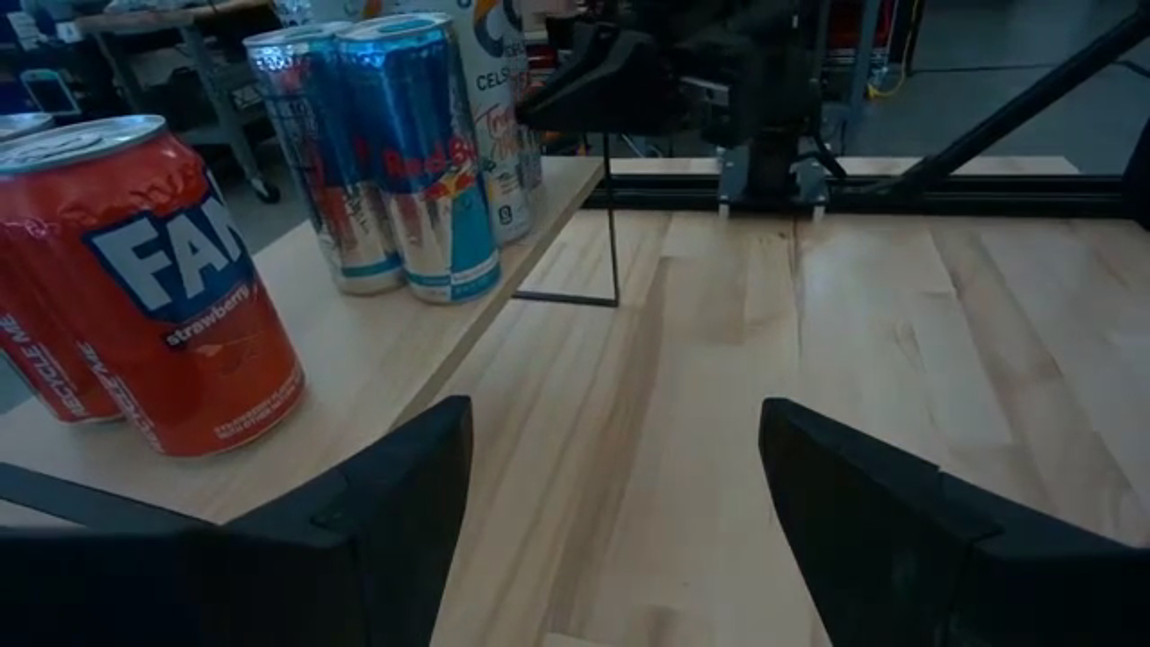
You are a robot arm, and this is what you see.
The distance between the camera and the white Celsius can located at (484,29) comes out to 29.0cm.
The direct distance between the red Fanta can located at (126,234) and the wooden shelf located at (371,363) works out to 11.8cm.
